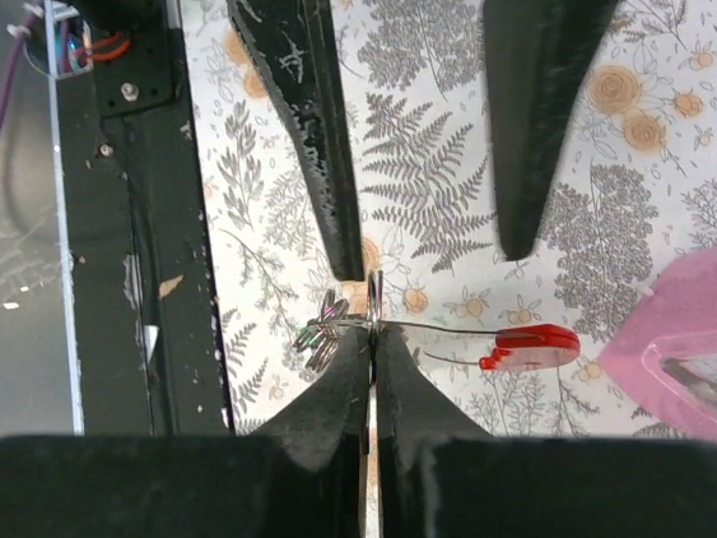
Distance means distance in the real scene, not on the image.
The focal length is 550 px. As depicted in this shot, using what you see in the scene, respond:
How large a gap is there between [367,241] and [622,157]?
202 millimetres

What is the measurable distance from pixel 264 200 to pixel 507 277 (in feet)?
0.662

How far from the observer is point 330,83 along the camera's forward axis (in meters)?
0.101

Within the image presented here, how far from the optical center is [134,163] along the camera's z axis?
474 mm

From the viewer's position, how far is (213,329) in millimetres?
440

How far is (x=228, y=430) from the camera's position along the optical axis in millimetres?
426

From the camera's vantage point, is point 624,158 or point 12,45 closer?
point 624,158

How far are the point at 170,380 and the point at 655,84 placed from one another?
0.440 m

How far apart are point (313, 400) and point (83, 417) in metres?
0.423

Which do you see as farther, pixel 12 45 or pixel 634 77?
pixel 12 45

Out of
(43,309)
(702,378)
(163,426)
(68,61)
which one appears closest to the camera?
(702,378)

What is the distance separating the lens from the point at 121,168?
0.474 m

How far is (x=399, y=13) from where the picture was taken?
456 mm

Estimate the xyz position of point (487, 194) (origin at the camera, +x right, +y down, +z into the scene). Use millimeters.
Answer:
(99, -57, 420)

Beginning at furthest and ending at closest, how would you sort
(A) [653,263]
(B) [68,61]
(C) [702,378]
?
1. (B) [68,61]
2. (A) [653,263]
3. (C) [702,378]

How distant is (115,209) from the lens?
1.540ft

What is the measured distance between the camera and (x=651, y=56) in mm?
414

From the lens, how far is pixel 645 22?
41.9cm

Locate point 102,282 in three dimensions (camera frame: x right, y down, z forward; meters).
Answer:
(-0.211, 0.011, 0.461)

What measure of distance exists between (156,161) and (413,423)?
1.458 feet

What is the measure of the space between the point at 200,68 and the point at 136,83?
0.184 feet

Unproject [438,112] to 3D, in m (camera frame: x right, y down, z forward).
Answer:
(0.064, -0.124, 0.436)

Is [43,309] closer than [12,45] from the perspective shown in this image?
Yes
